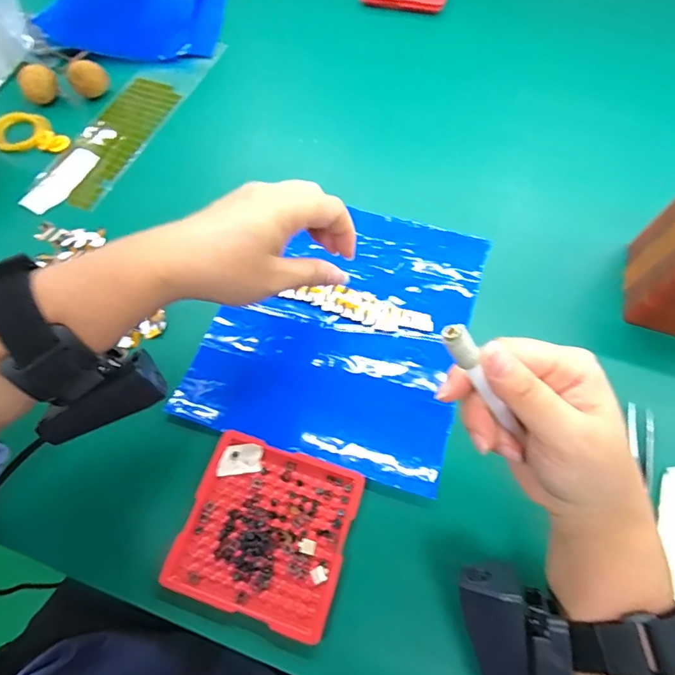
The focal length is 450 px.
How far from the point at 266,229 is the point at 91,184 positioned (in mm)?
287

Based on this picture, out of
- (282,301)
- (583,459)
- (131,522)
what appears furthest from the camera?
(282,301)

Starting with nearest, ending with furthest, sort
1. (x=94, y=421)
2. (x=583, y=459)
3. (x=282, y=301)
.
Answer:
(x=583, y=459) < (x=94, y=421) < (x=282, y=301)

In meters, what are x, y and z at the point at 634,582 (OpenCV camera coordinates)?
(0.135, 0.112, 0.213)

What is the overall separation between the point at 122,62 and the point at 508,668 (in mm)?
638

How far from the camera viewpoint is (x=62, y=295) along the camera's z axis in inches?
8.52

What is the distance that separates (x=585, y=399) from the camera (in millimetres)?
214

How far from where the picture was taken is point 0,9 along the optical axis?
0.466m

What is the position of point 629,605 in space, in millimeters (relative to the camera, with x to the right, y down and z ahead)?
(132, 122, 211)

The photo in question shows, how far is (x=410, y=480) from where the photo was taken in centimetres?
30.2

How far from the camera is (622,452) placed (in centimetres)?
20.9

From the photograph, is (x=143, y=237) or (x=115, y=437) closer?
(x=143, y=237)

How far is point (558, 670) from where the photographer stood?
208 millimetres

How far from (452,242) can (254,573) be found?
0.979 feet

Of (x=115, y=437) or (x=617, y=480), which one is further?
(x=115, y=437)

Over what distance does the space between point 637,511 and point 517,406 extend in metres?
0.079

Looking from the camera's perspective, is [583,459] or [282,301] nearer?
[583,459]

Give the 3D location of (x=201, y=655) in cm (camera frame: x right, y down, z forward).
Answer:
(-9.7, 22.6, 31.7)

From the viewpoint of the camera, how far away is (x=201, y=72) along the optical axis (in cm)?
51.7

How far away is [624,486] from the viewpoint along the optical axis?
21.3 cm

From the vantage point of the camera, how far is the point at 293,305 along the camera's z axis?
1.213 feet

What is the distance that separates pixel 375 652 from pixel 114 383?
0.726 feet

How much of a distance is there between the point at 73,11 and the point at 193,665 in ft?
2.240
